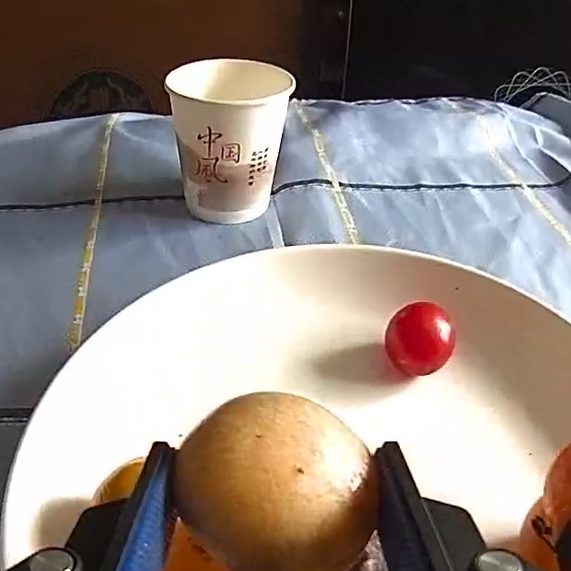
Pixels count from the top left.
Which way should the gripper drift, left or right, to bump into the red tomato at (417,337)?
right

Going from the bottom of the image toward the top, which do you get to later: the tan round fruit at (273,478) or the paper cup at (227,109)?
the paper cup

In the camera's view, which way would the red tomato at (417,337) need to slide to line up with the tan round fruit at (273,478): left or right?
left

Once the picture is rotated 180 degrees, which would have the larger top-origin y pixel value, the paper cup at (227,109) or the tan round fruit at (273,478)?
the paper cup

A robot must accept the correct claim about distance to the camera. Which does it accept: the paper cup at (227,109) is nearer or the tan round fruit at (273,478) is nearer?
the tan round fruit is nearer

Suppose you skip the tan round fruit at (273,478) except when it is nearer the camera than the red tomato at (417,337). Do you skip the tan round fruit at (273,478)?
no

